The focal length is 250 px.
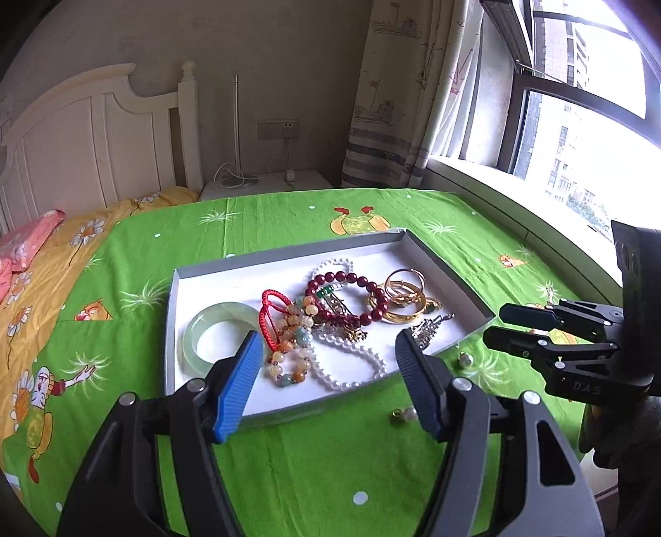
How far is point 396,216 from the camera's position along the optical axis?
1.428 feet

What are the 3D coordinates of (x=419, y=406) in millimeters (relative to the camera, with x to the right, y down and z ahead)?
(32, 48, 78)

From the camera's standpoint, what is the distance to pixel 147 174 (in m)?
0.838

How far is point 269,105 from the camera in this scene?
886 mm

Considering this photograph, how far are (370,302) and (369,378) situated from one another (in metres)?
0.081

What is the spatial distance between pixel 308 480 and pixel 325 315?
13.4 centimetres

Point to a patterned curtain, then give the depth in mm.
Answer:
(397, 95), 709 mm

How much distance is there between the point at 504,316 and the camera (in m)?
0.188

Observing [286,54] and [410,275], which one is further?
[286,54]

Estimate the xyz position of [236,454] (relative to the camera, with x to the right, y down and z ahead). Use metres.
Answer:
(-0.065, 0.126, 0.135)

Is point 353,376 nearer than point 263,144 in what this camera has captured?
Yes

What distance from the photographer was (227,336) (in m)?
0.213

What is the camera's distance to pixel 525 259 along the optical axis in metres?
0.362

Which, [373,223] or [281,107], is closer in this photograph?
[373,223]

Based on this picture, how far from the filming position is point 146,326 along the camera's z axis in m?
0.209

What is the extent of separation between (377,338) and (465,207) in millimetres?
445

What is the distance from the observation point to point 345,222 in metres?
0.402

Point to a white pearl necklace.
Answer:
(351, 368)
